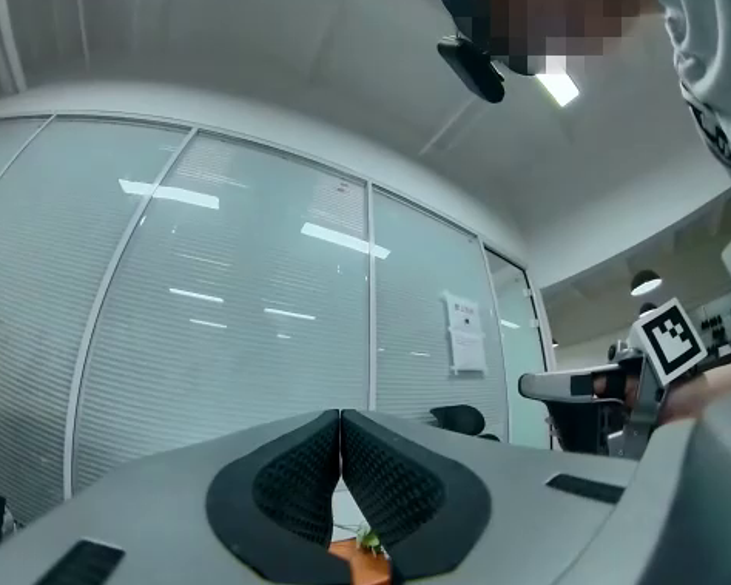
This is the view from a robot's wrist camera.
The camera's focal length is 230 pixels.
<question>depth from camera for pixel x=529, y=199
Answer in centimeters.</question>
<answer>I'd say 279.2cm.</answer>
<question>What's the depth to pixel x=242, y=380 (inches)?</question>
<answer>29.8in, roughly.</answer>
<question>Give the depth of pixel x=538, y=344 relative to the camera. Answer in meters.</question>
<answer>Estimated at 2.126m.</answer>
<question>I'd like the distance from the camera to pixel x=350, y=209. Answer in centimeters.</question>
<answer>Estimated at 136.2cm.</answer>
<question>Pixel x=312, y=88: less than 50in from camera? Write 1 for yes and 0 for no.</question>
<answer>0</answer>
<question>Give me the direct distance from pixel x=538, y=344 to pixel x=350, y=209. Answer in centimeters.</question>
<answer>Straight line: 228.1cm.</answer>
